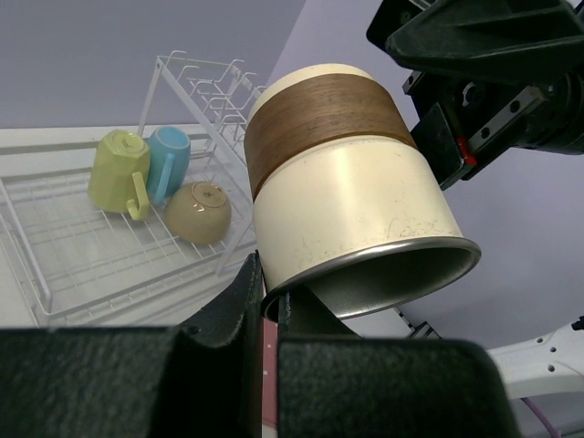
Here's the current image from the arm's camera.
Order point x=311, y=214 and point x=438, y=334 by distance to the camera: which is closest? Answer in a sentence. It looks like point x=311, y=214 is nearer.
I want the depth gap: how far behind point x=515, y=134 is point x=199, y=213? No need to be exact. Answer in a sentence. I'd say 0.38 m.
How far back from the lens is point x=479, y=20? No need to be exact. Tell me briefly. Roughly 0.15 m.
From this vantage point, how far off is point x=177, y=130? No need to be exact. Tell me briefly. 0.60 m from the camera.
